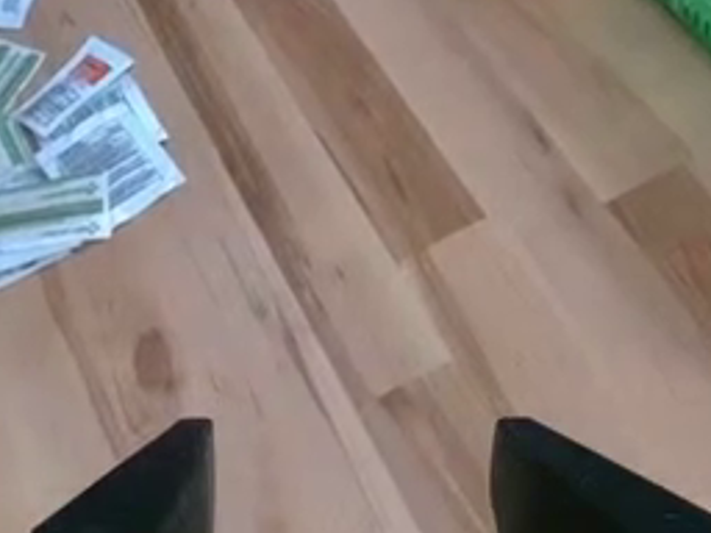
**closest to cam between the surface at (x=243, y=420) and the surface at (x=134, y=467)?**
The surface at (x=134, y=467)

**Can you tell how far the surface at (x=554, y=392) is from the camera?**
34.8 cm

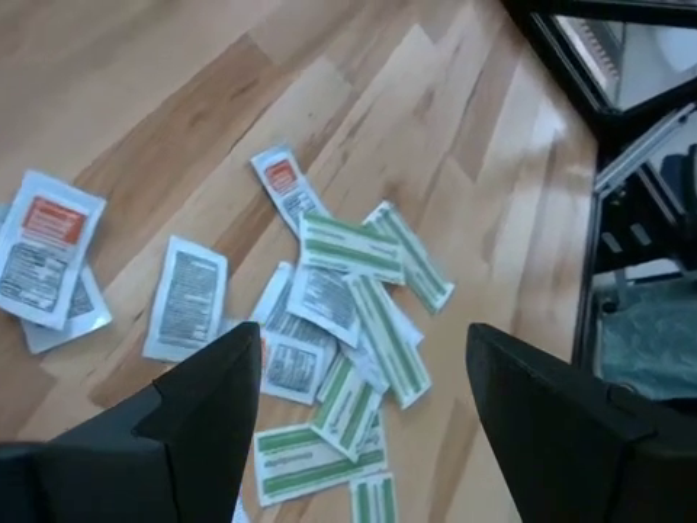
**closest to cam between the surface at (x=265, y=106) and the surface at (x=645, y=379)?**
The surface at (x=265, y=106)

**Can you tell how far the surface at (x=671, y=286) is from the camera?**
228.3 cm

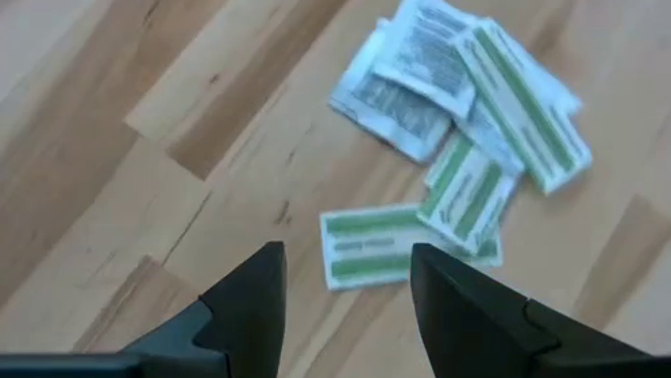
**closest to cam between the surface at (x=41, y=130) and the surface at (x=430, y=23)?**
The surface at (x=41, y=130)

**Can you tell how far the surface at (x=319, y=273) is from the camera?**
19.8 cm

